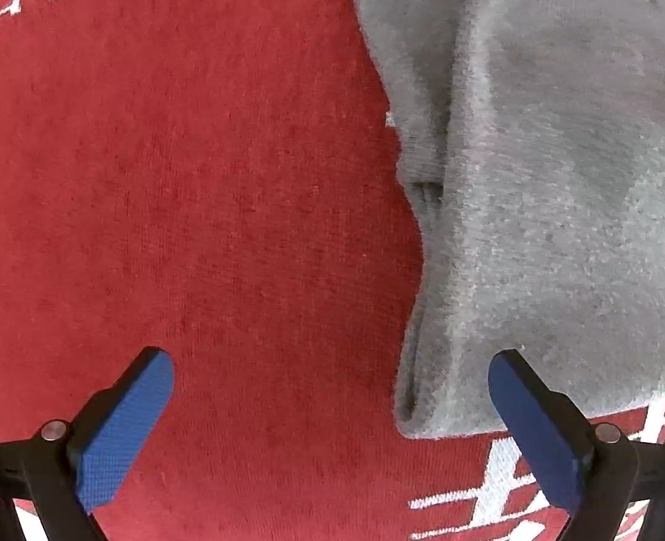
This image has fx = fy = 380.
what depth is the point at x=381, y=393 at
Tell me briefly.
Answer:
About 155mm from the camera.
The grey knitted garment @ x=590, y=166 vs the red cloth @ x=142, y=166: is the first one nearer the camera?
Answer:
yes
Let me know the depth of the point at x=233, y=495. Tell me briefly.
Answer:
About 161mm.
